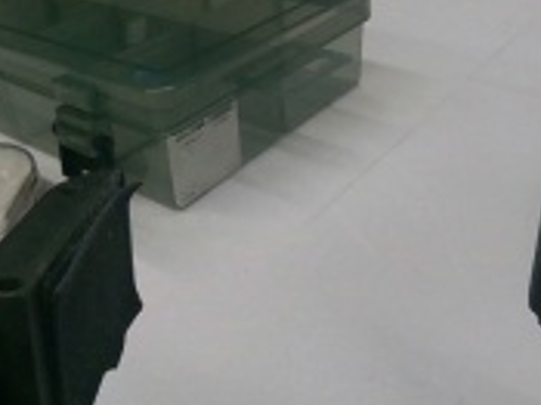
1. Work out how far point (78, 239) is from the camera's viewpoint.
about 0.081 metres
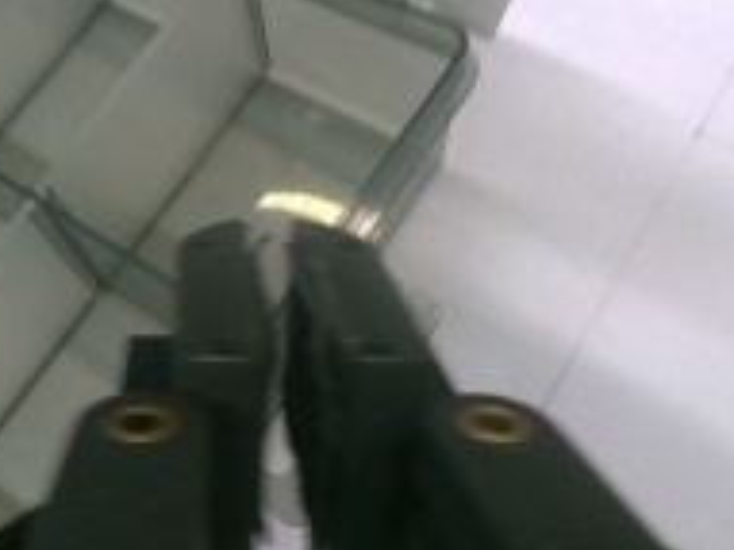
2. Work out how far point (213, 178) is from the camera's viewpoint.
about 0.184 metres
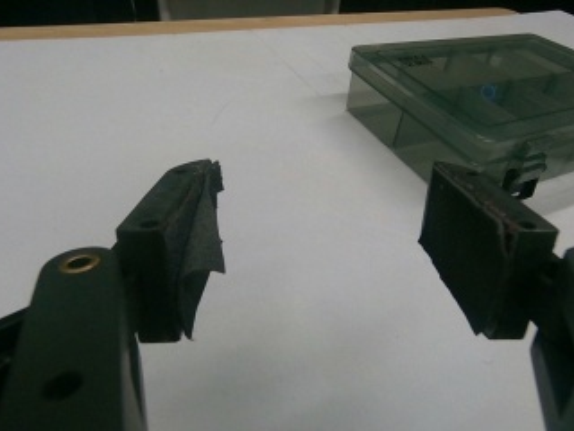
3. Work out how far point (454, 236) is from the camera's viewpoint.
about 0.093 metres
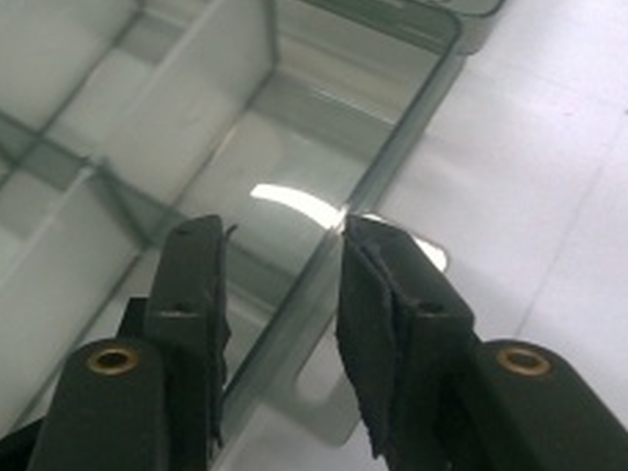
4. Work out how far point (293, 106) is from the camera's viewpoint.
about 0.167 metres
